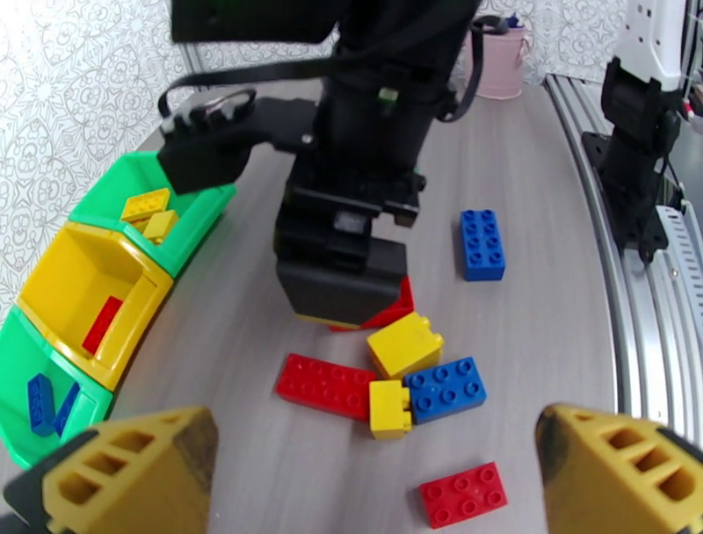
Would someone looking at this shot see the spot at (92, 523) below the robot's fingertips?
Yes.
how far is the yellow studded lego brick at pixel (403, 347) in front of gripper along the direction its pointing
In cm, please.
11.9 centimeters.
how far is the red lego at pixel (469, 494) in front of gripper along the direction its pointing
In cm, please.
3.1 centimeters.
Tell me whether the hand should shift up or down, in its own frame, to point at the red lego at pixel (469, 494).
Down.
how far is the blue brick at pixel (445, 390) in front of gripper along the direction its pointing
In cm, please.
9.5 centimeters.
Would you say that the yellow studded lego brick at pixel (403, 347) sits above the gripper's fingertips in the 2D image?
Yes.
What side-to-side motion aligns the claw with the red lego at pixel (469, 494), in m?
0.057 meters right.
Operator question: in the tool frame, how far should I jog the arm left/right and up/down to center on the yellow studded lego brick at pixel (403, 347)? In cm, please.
2.1 centimeters right, 7.4 centimeters down.
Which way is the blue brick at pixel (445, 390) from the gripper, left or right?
Right.
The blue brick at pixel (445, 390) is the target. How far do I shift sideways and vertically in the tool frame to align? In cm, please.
4.7 centimeters right, 9.1 centimeters down.
